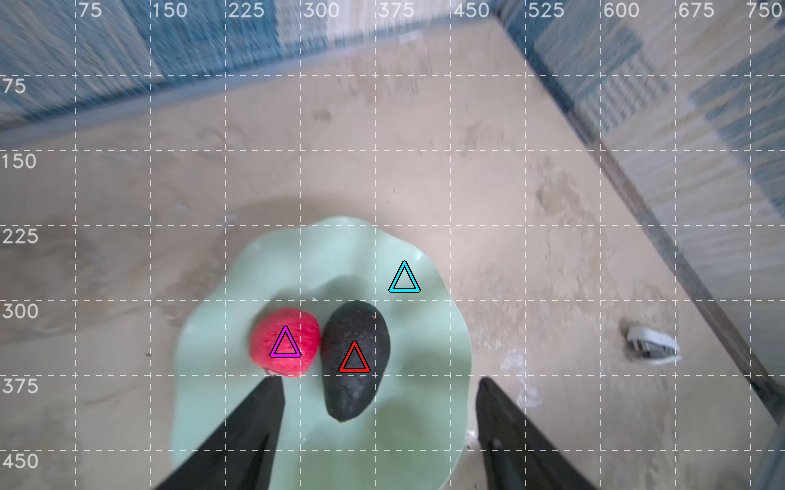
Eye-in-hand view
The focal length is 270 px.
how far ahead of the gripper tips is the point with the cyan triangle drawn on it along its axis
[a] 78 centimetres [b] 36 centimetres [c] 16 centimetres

[c]

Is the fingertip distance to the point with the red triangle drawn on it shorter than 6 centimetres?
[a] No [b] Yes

[a]

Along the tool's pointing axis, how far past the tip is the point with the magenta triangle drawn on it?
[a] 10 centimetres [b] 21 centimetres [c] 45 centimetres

[a]

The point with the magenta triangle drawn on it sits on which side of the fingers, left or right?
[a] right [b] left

[b]

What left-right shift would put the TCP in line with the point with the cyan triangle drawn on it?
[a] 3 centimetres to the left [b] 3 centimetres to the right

[b]

